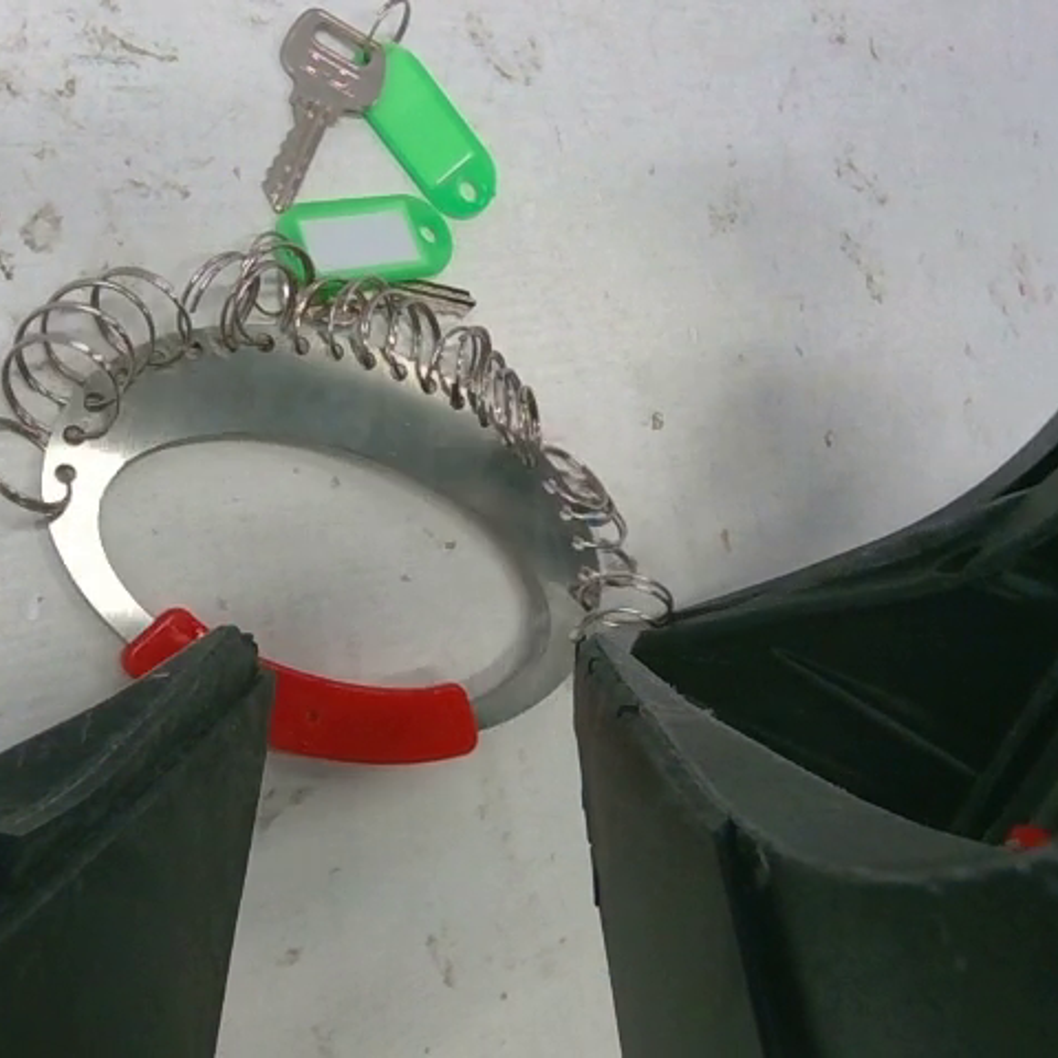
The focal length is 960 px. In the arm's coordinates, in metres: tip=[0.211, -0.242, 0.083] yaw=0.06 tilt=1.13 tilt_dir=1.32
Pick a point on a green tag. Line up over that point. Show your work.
Green tag: at (415, 120)
Spot straight below the gripper: (250, 658)
Error right in the image ≈ 0.035 m
Error up in the image ≈ 0.136 m
Image right, in the arm's axes = (cos(yaw), sin(yaw)) = (cos(0.06), sin(0.06)) = (0.998, 0.060)
Image up, in the arm's axes = (-sin(yaw), cos(yaw)) = (-0.060, 0.998)
Move = error right · image right + error up · image up = 0.035 · (0.998, 0.060) + 0.136 · (-0.060, 0.998) = (0.027, 0.138) m
Goal = tip + move = (0.211, -0.242) + (0.027, 0.138) = (0.238, -0.104) m
Distance to move = √(0.027² + 0.138²) = 0.141 m
Lined up before moving (within 0.02 m)? 0.141 ≥ 0.02, so no
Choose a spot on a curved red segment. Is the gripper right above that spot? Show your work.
Curved red segment: at (338, 721)
Spot straight below the gripper: (250, 658)
Error right in the image ≈ 0.019 m
Error up in the image ≈ -0.013 m
Image right, in the arm's axes = (cos(yaw), sin(yaw)) = (cos(0.06), sin(0.06)) = (0.998, 0.060)
Image up, in the arm's axes = (-sin(yaw), cos(yaw)) = (-0.060, 0.998)
Move = error right · image right + error up · image up = 0.019 · (0.998, 0.060) + (-0.013) · (-0.060, 0.998) = (0.020, -0.012) m
Goal = tip + move = (0.211, -0.242) + (0.020, -0.012) = (0.231, -0.254) m
Distance to move = √(0.020² + (-0.012)²) = 0.023 m
Lined up (within 0.02 m)? 0.023 ≥ 0.02, so no
